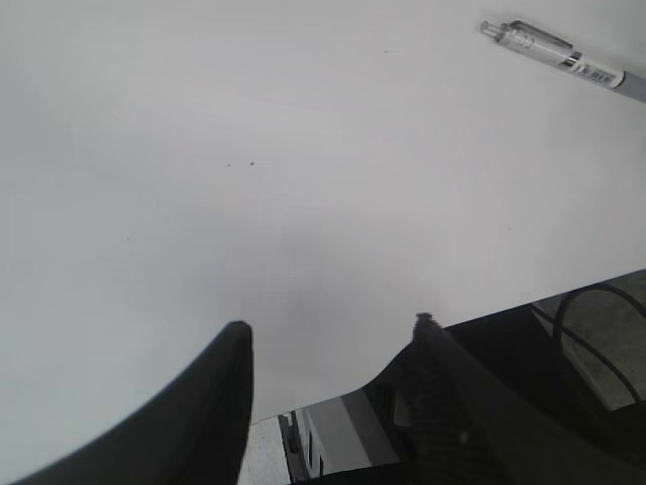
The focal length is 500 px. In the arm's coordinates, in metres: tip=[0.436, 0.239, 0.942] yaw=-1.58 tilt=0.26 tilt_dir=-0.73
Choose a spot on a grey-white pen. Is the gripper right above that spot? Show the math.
Grey-white pen: at (560, 56)
Spot straight below the gripper: (276, 227)
Gap right in the image ≈ 0.169 m
Gap up in the image ≈ 0.102 m
Image right, in the arm's axes = (cos(yaw), sin(yaw)) = (cos(-1.58), sin(-1.58)) = (-0.009, -1.000)
Image up, in the arm's axes = (-sin(yaw), cos(yaw)) = (1.000, -0.009)
Move = gap right × image right + gap up × image up = 0.169 × (-0.009, -1.000) + 0.102 × (1.000, -0.009) = (0.100, -0.170) m
Target = tip + move = (0.436, 0.239) + (0.100, -0.170) = (0.536, 0.069) m
Length of the move = √(0.100² + (-0.170)²) = 0.197 m
Lined up (within 0.02 m)? 0.197 ≥ 0.02, so no
